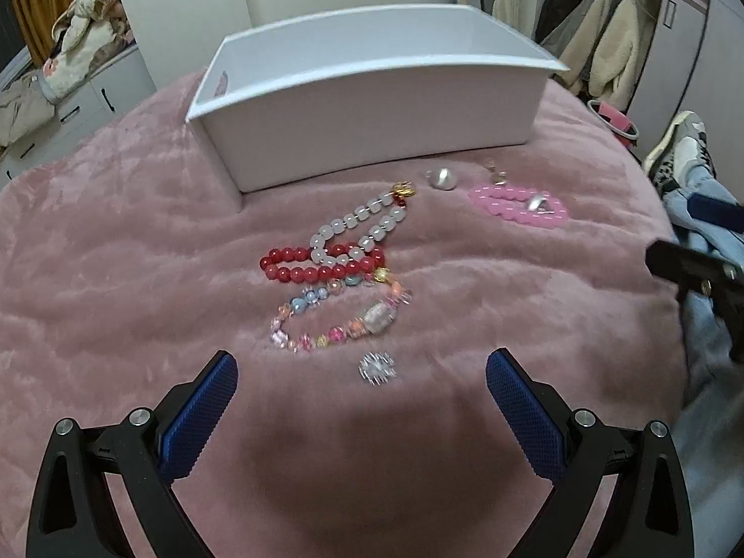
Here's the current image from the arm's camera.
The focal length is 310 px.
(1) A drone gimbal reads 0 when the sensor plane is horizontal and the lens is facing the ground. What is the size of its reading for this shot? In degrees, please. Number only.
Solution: 29
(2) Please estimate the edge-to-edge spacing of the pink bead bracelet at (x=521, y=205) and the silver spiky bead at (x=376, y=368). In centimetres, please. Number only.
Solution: 13.4
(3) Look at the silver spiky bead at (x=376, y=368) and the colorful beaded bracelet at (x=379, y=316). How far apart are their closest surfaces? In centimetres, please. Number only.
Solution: 1.2
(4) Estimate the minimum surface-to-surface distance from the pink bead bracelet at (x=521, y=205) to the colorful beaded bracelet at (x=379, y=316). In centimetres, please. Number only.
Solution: 9.2
